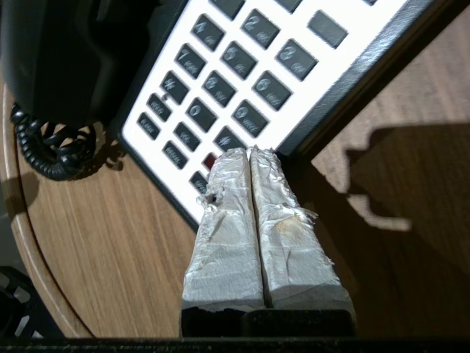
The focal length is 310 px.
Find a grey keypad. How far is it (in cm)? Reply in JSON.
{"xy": [274, 93], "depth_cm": 12.8}
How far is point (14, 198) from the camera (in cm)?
27.2
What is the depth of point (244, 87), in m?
0.134
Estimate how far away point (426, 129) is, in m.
0.142
